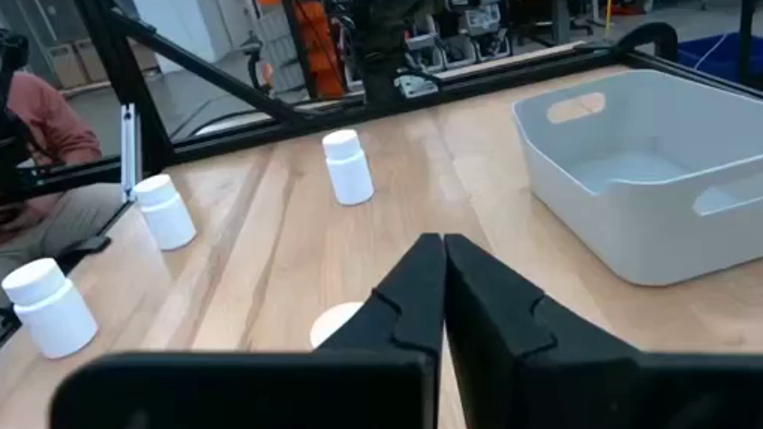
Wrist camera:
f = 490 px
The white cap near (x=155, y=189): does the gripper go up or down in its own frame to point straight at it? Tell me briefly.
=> Go down.
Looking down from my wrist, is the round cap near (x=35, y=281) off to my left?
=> yep
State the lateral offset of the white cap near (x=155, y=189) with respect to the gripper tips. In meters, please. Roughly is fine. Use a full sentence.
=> Taken left-right from the claw, the white cap near (x=155, y=189) is located 0.25 metres to the left.
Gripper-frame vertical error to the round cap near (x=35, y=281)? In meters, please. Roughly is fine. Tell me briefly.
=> It's 0.15 metres down.
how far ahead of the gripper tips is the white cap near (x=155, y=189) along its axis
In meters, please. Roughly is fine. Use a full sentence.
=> Ignoring sideways offset, the white cap near (x=155, y=189) is ahead of the fingertips along the tool axis by 0.34 metres.
